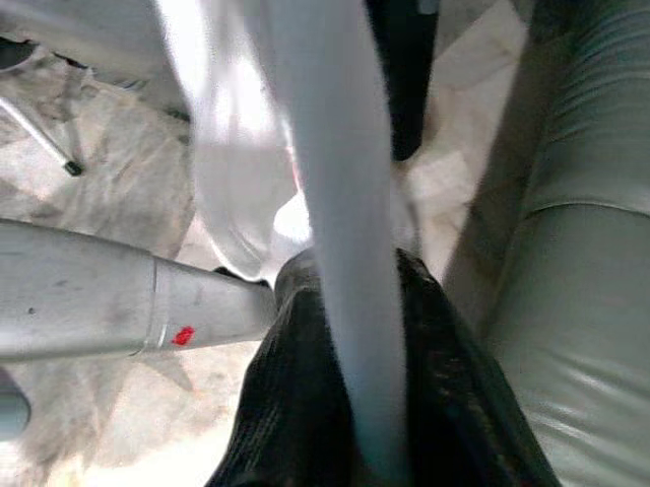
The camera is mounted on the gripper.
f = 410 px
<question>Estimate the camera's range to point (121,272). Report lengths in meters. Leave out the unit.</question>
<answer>0.294</answer>
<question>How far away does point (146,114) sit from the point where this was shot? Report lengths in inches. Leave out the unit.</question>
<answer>38.1</answer>
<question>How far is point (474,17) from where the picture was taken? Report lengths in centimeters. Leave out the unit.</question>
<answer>88.9</answer>
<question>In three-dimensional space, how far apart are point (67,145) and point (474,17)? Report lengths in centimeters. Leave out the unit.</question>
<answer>98.9</answer>
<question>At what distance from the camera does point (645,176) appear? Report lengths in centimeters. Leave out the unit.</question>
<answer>39.5</answer>
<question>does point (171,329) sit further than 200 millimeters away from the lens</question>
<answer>yes</answer>
